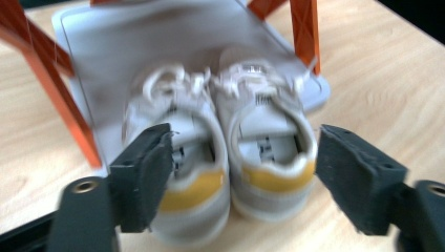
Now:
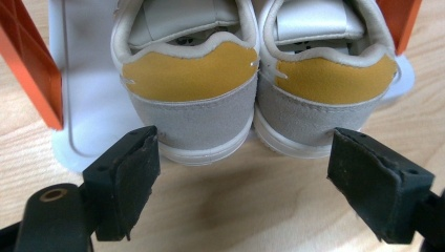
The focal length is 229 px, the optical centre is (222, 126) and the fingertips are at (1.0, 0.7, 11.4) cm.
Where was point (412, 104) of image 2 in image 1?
[335, 106]
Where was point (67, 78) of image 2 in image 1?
[96, 132]
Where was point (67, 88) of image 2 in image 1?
[97, 139]
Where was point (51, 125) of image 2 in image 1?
[94, 166]
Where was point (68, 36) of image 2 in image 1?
[89, 103]
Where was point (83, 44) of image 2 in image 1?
[101, 107]
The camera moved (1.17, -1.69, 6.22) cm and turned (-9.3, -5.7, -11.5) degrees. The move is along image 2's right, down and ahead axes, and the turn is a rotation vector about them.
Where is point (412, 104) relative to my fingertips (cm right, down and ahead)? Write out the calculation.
Match in image 1: (335, 106)
Lens distortion: small
Corrected for the turn = (335, 106) rotated by (9.3, 5.7, 11.5) degrees = (373, 93)
Parallax in x = 373 - 412 = -39 px
Pixels from centre = 373 - 222 = 151 px
Depth = (focal length * move right - pixels from centre * move ahead) / parallax = (229 * 1.17 - 151 * 6.22) / (-39) = (267.93 - 939.22) / (-39) = -671.29 / (-39) = 17.2 cm
Right of the camera ≈ 14.5 cm
Down from the camera ≈ -1.7 cm
Offset = (right, down, depth) - fingertips = (14.5, -1.7, 17.2) - (1.0, 0.7, 11.4) = (13.5, -2.4, 5.8) cm
Would the fingertips close on that exact spot? no
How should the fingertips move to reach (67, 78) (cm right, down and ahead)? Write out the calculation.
Match in image 1: (96, 132)
Lens distortion: small
Corrected for the turn = (96, 132) rotated by (9.3, 5.7, 11.5) degrees = (127, 73)
Parallax in x = 127 - 67 = 60 px
Pixels from centre = 127 - 222 = -95 px
Depth = (focal length * move right - pixels from centre * move ahead) / parallax = (229 * 1.17 - (-95) * 6.22) / 60 = (267.93 - (-590.9)) / 60 = 858.83 / 60 = 14.3 cm
Right of the camera = (x - centre x) * depth / focal length = (67 - 222) * 14.3 / 229 = -9.7 cm
Down from the camera = (y - centre y) * depth / focal length = (78 - 126) * 14.3 / 229 = -3.0 cm
Offset = (right, down, depth) - fingertips = (-9.7, -3.0, 14.3) - (1.0, 0.7, 11.4) = (-10.7, -3.7, 2.9) cm
Would the fingertips close on that exact spot? no
